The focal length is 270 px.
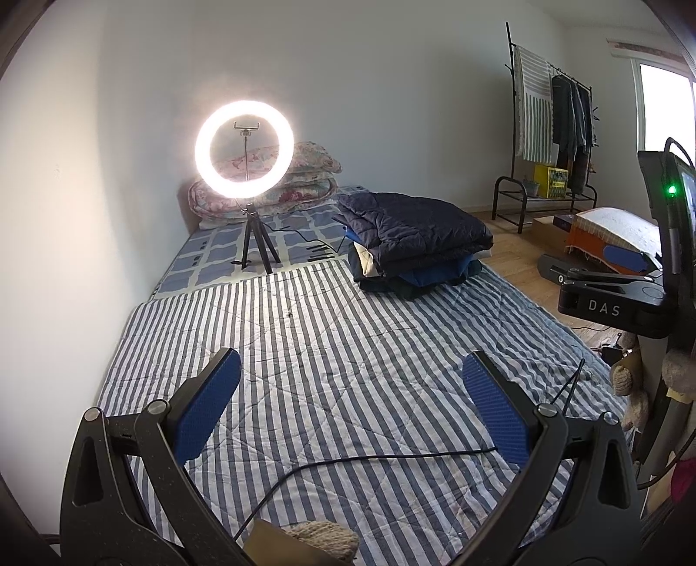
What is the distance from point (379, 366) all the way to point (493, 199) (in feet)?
7.63

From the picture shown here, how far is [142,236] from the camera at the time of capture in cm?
62.8

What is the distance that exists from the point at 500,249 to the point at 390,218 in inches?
50.58

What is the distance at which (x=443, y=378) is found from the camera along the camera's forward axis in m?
0.36

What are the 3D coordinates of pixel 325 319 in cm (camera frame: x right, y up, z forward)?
(-4.1, -7.6, 50.3)

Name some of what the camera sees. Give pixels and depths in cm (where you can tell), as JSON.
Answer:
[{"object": "black cable", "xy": [348, 459]}, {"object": "striped quilt", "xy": [330, 357], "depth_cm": 41.6}, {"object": "tripod", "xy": [246, 153]}]

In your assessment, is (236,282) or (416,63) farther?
(416,63)

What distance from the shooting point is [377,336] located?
0.45 metres

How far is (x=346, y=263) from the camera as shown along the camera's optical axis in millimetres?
703

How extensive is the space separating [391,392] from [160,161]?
1076mm

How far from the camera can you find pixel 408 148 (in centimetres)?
176.0

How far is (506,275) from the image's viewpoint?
1.22m

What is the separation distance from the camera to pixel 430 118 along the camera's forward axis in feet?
5.51

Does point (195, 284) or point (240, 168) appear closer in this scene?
point (195, 284)

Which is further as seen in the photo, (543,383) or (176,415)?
(543,383)

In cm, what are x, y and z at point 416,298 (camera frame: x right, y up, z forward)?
(14.4, -4.0, 54.9)

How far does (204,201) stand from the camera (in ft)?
3.53

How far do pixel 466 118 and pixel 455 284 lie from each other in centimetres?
185.6
